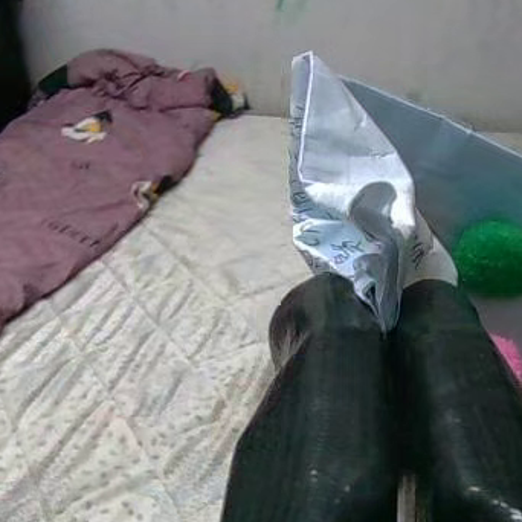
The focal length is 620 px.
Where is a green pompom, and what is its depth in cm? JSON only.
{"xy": [498, 257], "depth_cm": 13.2}
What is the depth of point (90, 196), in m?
1.014
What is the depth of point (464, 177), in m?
0.130
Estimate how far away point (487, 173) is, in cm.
13.0
